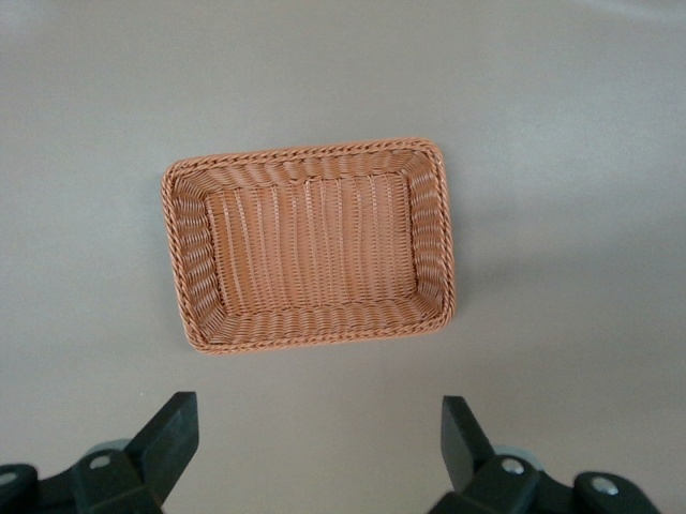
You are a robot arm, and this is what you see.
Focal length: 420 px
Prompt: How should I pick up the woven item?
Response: Grip it gently by its braided rim so the weave isn't crushed.

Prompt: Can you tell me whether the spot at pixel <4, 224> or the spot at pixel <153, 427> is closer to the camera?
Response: That's the spot at pixel <153, 427>.

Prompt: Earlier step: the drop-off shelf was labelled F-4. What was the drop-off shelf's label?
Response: Shelf F-4

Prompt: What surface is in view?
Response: It's a plain, smooth, light grey surface.

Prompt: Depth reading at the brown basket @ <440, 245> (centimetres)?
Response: That's 52.9 centimetres.

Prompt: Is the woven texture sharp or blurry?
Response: Sharp

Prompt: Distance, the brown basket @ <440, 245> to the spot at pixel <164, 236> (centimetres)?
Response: About 37.2 centimetres, straight-line.

